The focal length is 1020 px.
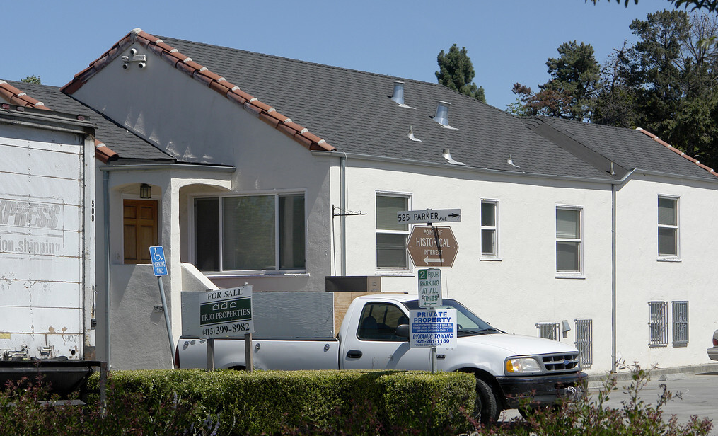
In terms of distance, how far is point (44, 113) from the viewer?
1043 centimetres

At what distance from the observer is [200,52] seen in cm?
2185

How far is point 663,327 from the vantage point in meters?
25.0

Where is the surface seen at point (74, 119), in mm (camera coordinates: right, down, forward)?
(-2964, -1022, 10678)

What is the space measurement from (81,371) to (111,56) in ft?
42.9

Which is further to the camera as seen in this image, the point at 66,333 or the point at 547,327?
the point at 547,327

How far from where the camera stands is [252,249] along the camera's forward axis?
19.3 metres

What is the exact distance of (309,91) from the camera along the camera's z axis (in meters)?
22.1

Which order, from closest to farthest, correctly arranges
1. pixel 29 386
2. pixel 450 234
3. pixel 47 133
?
pixel 29 386, pixel 47 133, pixel 450 234

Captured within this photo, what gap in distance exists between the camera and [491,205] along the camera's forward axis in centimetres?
2116

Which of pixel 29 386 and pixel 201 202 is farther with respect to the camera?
pixel 201 202

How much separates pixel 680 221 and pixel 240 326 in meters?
16.5

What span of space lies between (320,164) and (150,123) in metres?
4.75

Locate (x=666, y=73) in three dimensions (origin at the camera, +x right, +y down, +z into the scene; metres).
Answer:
(18.13, -8.54, 60.03)

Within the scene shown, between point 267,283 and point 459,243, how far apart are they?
12.5ft

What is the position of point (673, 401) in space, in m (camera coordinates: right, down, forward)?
(4.96, 2.90, 16.12)

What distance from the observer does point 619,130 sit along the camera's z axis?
29.0 metres

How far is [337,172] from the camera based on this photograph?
18.2m

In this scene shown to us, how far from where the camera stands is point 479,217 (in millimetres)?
20475

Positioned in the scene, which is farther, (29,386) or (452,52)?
(452,52)

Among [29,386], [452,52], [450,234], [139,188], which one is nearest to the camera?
[29,386]

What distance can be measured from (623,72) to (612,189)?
41.6 m

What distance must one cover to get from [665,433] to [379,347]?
7.37 metres
